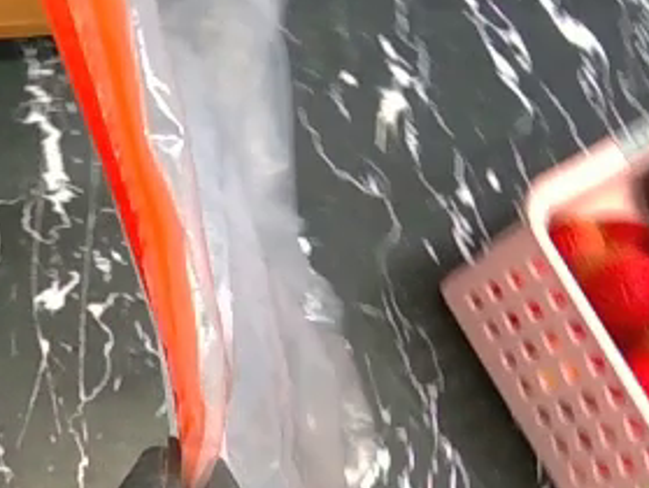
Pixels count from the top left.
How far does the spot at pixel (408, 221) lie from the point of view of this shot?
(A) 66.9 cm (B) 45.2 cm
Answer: B
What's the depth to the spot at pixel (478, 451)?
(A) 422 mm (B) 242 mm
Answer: A
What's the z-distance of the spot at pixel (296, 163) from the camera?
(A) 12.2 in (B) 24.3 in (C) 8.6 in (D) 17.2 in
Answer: D
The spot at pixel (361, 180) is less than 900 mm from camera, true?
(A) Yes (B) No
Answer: A
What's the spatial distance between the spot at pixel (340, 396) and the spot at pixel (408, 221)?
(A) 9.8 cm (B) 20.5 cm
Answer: A
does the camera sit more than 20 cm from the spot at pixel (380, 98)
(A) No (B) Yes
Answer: B
